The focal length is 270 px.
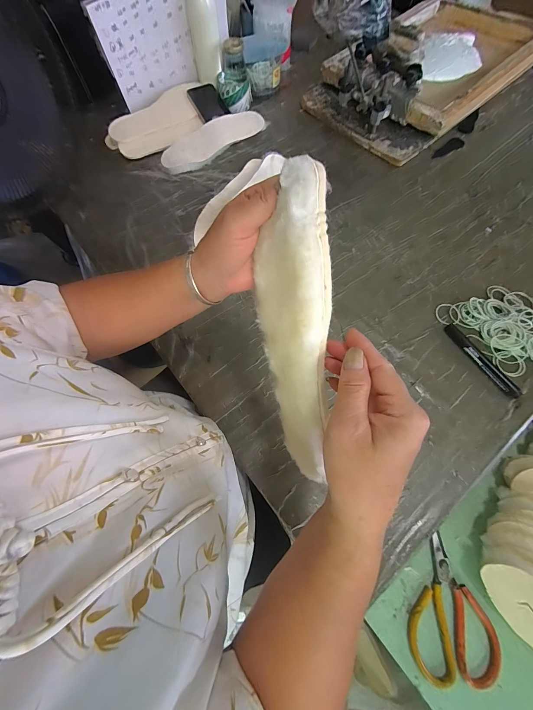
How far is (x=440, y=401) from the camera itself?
1.393ft

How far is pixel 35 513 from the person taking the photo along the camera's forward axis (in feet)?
0.554

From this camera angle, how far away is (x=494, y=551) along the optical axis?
0.348 m

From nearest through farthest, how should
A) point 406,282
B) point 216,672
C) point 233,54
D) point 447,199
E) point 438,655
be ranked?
point 216,672 < point 438,655 < point 406,282 < point 447,199 < point 233,54

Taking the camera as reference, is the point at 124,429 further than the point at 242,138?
No

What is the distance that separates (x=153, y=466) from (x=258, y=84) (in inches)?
37.50

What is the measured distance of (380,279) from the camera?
0.518 m

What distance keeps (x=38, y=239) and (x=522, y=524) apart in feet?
4.232

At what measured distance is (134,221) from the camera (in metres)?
0.582

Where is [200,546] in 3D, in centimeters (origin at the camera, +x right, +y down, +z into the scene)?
(-5.3, 15.4, 22.0)

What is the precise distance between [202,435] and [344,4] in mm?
690

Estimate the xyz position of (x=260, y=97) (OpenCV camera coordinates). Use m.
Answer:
(-0.016, -0.710, 0.754)

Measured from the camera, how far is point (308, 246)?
0.615 ft

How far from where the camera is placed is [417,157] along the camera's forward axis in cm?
63.8

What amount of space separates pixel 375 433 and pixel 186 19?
96.9 centimetres

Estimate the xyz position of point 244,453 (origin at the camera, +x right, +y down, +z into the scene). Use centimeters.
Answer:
(-3.3, 14.6, 40.7)

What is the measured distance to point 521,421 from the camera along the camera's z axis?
1.318 ft

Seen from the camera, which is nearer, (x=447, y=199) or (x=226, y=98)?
(x=447, y=199)

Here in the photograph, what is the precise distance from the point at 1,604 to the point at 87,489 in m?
0.074

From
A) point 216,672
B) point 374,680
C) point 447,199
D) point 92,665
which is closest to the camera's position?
point 92,665

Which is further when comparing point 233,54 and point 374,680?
point 374,680

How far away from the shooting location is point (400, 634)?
1.179ft

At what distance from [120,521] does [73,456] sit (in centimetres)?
6.0
